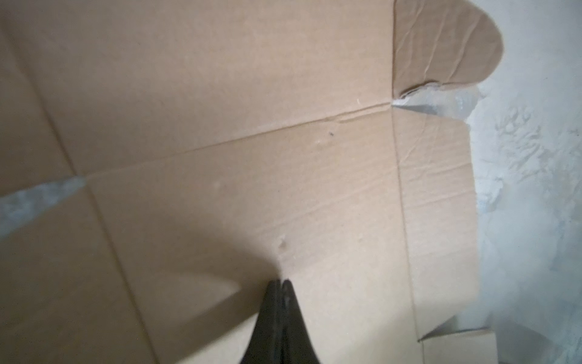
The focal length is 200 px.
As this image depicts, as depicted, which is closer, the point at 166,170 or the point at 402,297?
the point at 166,170

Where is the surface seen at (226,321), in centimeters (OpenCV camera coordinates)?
(-2.4, 6.1, 9.1)

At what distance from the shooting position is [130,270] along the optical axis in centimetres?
7.5

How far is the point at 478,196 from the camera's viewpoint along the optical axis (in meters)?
0.156

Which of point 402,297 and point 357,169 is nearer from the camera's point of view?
point 357,169

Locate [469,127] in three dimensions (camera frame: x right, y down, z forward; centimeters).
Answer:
(13.3, -3.2, 14.2)

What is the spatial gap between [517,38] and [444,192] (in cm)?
13.1

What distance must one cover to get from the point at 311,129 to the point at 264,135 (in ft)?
0.077

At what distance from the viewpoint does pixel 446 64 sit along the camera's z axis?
0.112 meters

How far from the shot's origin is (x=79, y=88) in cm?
6.6

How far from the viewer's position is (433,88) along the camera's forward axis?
0.389 feet

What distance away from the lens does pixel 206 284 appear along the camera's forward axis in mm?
86

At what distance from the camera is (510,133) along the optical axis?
0.164 m

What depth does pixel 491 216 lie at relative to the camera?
165 millimetres

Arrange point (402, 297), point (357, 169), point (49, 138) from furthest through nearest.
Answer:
point (402, 297) > point (357, 169) > point (49, 138)

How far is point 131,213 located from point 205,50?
6.3 cm

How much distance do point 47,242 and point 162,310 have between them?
0.044 meters
